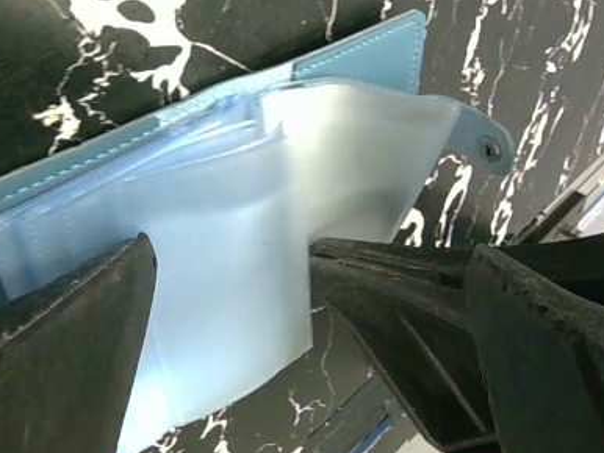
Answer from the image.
depth to pixel (478,222) (m) ... 0.35
pixel (157,185) or pixel (301,255) in front ... pixel (157,185)
shallower of pixel (43,110) and pixel (201,108) ... pixel (43,110)
straight-line distance pixel (43,110) to pixel (157,185) (m) ... 0.03
